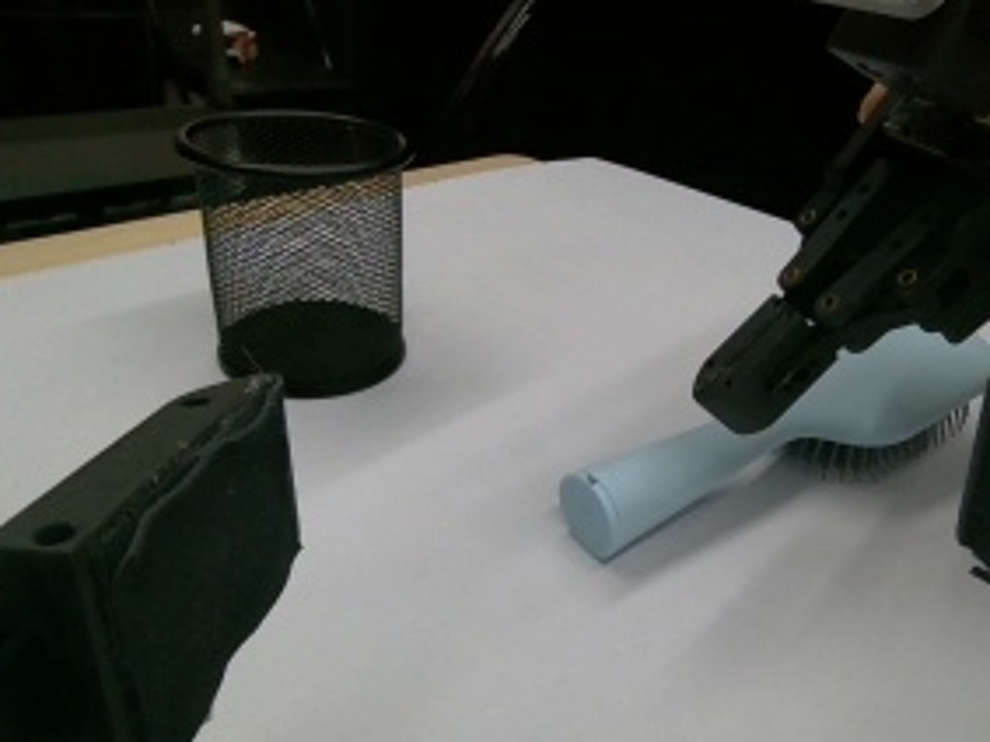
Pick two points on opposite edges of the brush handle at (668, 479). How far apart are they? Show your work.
Real span ≈ 2.5 cm
Edge pixels: (647, 445), (685, 505)
Apparent span = √((685 − 647)² + (505 − 445)²) = 71 px
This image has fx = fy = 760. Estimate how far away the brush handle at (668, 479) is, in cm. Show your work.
Depth = focal length × real span / apparent span = 760 × 2.5 / 71 = 26.8 cm
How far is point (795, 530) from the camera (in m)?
0.29
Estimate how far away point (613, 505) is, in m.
0.25
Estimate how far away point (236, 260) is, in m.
0.29
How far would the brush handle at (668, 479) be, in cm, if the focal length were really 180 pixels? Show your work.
Depth = focal length × real span / apparent span = 180 × 2.5 / 71 = 6.3 cm
